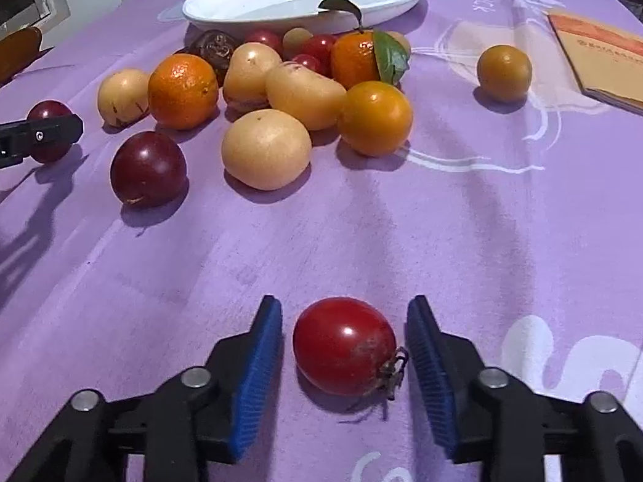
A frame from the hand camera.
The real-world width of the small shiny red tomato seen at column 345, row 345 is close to 3.3 centimeters.
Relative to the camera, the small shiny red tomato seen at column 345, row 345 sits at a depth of 10.5 centimeters.
